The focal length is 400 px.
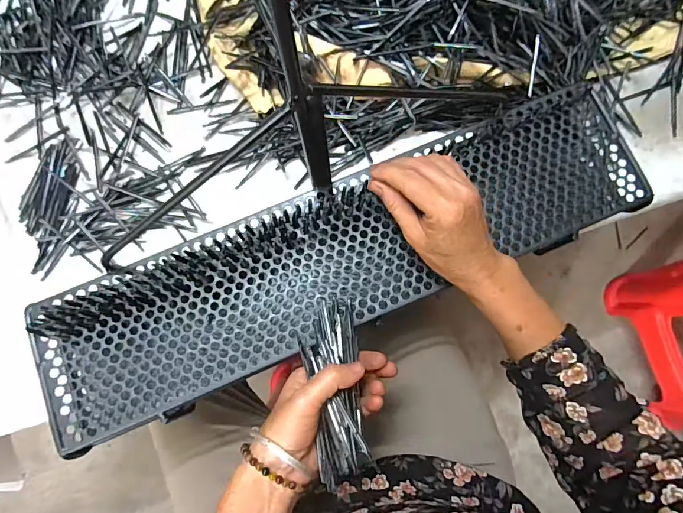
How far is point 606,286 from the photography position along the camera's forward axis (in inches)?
43.09

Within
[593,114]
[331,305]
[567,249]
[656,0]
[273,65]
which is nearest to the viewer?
[331,305]

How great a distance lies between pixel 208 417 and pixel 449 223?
384mm

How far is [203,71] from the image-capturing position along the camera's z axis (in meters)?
0.523

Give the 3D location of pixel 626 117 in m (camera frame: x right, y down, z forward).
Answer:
(0.360, -0.175, 0.503)

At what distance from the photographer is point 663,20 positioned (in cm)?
53.0

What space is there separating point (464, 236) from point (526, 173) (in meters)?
0.139

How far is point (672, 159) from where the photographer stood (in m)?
0.506

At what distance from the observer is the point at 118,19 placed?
532 millimetres

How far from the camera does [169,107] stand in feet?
1.693

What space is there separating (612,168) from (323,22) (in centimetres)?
36.5

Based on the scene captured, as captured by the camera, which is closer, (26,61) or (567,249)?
(26,61)

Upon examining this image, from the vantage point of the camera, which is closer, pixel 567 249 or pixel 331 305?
pixel 331 305

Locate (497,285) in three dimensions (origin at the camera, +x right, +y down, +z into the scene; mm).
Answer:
(131, 24, 333)

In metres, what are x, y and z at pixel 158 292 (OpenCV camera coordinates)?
(-0.173, 0.034, 0.376)

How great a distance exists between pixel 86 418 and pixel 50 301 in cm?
11.4

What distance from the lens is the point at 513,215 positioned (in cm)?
39.2

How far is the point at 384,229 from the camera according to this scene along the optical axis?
39.1cm

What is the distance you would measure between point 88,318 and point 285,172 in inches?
10.22

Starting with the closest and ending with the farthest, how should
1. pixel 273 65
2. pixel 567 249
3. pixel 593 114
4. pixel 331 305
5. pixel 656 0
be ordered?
pixel 331 305, pixel 593 114, pixel 273 65, pixel 656 0, pixel 567 249

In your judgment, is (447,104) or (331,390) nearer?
(331,390)

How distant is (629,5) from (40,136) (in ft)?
2.566

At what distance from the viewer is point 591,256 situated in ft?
3.674
